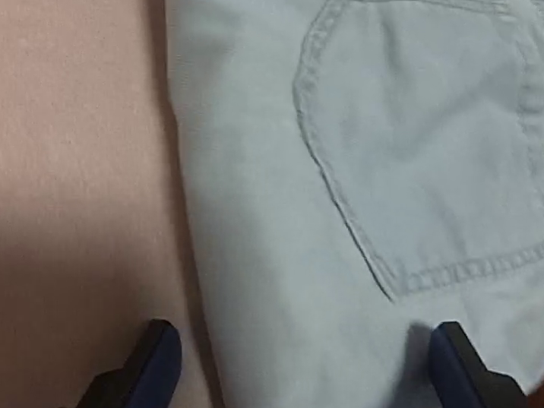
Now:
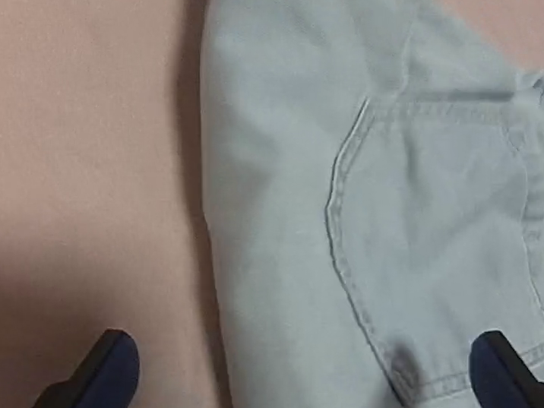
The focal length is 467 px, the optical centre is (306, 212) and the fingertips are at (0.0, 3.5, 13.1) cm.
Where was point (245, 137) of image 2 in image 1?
[207, 15]
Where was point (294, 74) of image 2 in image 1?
out of view
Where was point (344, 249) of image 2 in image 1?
[317, 125]
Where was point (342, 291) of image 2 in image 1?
[314, 167]
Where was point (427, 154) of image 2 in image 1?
[408, 36]
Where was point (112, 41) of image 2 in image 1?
out of view
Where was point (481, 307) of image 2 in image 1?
[476, 199]
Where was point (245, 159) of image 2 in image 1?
[206, 35]
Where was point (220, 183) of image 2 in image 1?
[183, 63]
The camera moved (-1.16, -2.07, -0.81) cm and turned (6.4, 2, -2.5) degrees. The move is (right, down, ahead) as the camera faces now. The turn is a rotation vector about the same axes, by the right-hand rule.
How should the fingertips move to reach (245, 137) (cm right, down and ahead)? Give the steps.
Same point in image 1: (207, 15)
Lens distortion: too large to triangulate
Depth by eye ≈ 13.8 cm
Right of the camera = (x - centre x) · depth / focal length = (245 - 306) · 13.8 / 467 = -1.8 cm
Down from the camera = (y - centre y) · depth / focal length = (137 - 212) · 13.8 / 467 = -2.2 cm
Offset = (right, down, depth) - fingertips = (-1.8, -2.2, 13.8) - (0.0, 3.5, 13.1) = (-1.8, -5.7, 0.7) cm
Would the fingertips close on that exact spot? no
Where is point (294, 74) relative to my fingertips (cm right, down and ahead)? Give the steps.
Same point in image 1: out of view, so can't triangulate
Depth by eye ≈ 15.1 cm
Right of the camera = (x - centre x) · depth / focal length = (294 - 306) · 15.1 / 467 = -0.4 cm
Down from the camera = (y - centre y) · depth / focal length = (74 - 212) · 15.1 / 467 = -4.5 cm
Offset = (right, down, depth) - fingertips = (-0.4, -4.5, 15.1) - (0.0, 3.5, 13.1) = (-0.4, -8.0, 2.0) cm
Would the fingertips close on that exact spot? no
